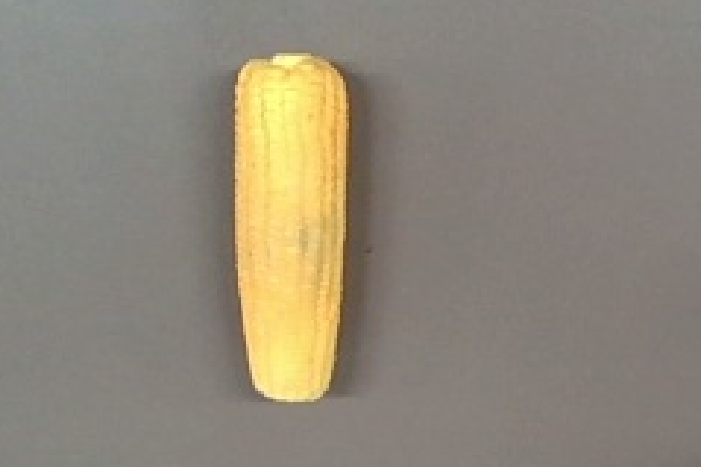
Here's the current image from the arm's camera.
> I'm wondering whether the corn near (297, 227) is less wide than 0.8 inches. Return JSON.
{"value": false}
